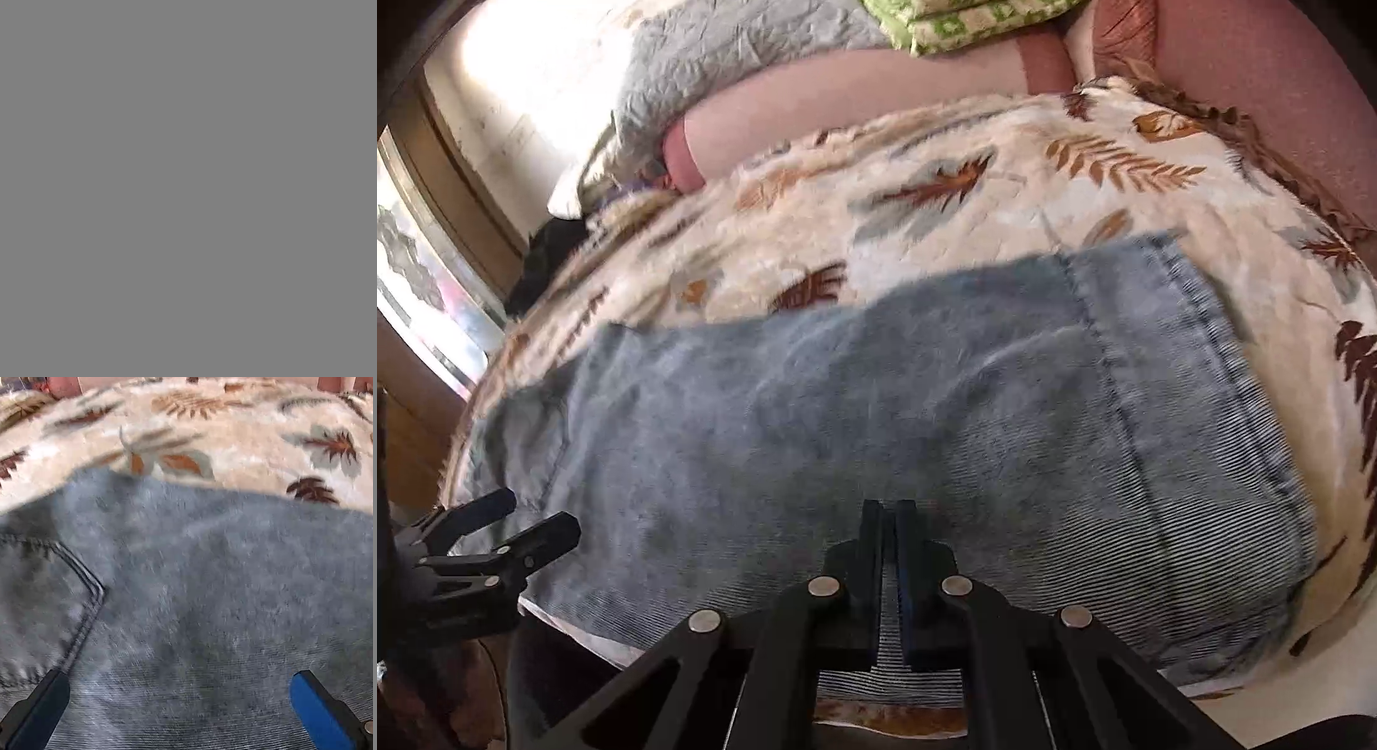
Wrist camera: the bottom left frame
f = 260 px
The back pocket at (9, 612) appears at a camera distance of 13.0 centimetres.
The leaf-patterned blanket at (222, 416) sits 33.3 centimetres from the camera.
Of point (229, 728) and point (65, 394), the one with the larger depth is point (65, 394).
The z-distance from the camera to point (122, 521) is 18.0 centimetres.
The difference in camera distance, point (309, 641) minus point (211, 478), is -10.8 centimetres.
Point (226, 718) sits 11.3 centimetres from the camera.
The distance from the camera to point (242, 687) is 12.2 centimetres.
